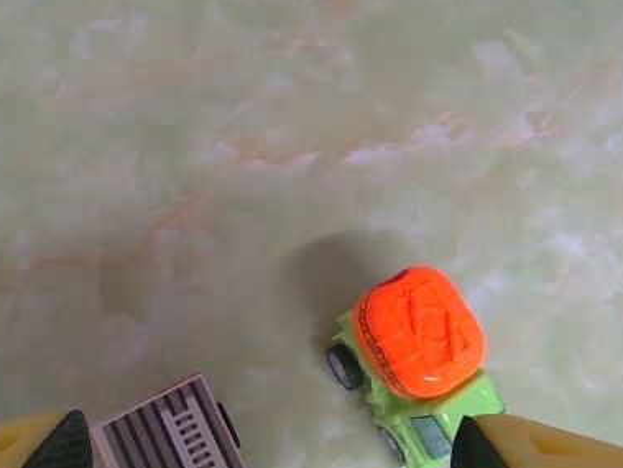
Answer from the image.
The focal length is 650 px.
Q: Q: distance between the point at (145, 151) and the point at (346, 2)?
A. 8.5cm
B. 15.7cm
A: A
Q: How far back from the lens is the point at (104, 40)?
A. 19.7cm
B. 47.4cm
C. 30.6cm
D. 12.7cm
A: A
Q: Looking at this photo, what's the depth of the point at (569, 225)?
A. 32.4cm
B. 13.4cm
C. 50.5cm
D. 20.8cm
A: D
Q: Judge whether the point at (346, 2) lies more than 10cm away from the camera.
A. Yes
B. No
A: A
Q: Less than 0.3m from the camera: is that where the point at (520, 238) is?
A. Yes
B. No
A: A
